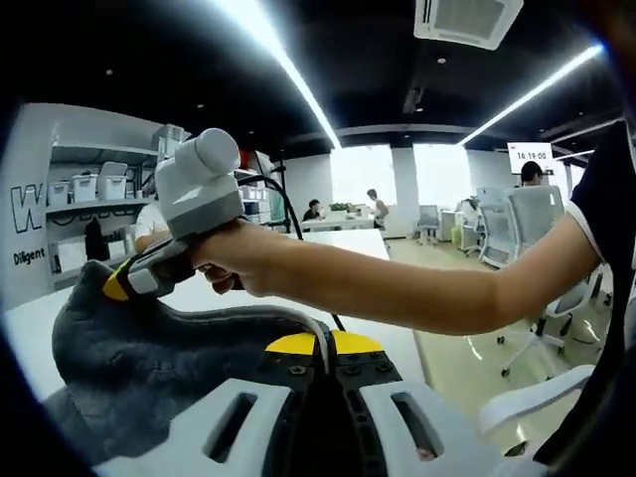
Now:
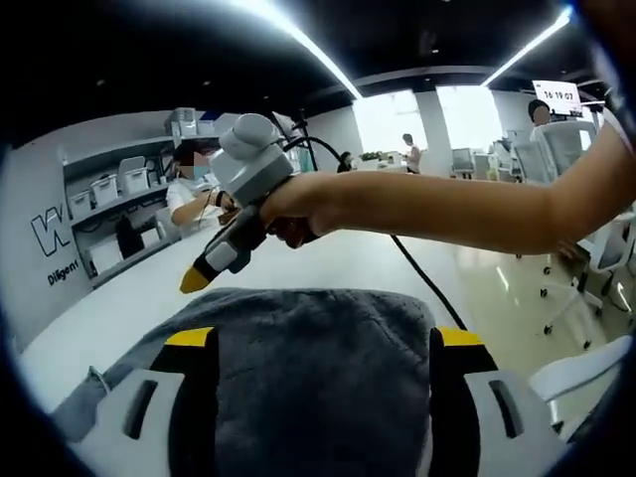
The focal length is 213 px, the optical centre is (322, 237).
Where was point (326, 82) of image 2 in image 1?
[309, 128]
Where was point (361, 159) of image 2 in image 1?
[330, 209]
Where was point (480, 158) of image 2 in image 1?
[447, 215]
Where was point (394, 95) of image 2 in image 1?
[371, 148]
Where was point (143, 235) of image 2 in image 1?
[110, 244]
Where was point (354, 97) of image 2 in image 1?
[333, 146]
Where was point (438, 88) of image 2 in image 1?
[415, 146]
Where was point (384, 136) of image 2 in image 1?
[355, 188]
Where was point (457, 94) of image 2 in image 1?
[433, 152]
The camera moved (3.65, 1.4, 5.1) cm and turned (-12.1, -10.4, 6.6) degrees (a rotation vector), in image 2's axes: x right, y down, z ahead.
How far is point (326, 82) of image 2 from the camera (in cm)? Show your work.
Same point in image 1: (309, 128)
Lens distortion: too large to triangulate
Estimated depth ≈ 367.9 cm
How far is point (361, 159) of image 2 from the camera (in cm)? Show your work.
Same point in image 1: (330, 209)
Lens distortion: small
With the camera's turn undone = (330, 209) rotated by (12.1, 10.4, -6.6) degrees = (365, 157)
Parallax in x = 365 - 361 = 4 px, too small to triangulate
Estimated depth ≈ 366.9 cm
